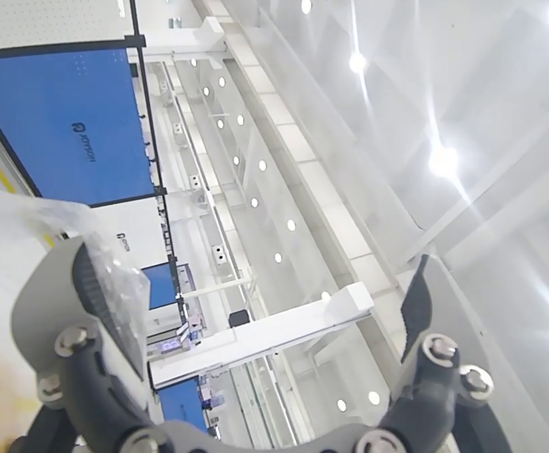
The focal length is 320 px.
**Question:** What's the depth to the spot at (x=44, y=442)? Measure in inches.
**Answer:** Estimated at 2.6 inches.

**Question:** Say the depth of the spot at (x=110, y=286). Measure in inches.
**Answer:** That's 3.9 inches.

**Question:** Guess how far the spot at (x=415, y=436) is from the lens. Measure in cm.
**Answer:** About 6.2 centimeters.

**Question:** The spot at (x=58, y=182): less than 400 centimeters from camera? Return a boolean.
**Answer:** true

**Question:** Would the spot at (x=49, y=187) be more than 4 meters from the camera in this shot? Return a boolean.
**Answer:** false

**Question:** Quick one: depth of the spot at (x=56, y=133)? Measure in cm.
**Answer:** It's about 228.0 centimeters away.

